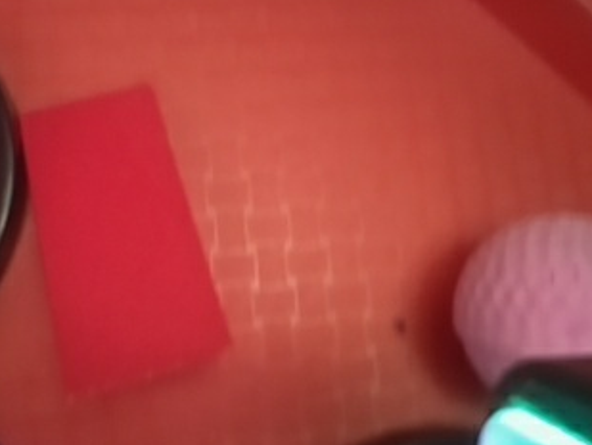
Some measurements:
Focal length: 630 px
distance camera to the block located at (121, 238)	11.9 cm
camera depth of point (583, 148)	16.1 cm
deeper of point (286, 25) and point (6, 382)	point (286, 25)
point (326, 277) distance from viewpoint	14.2 cm
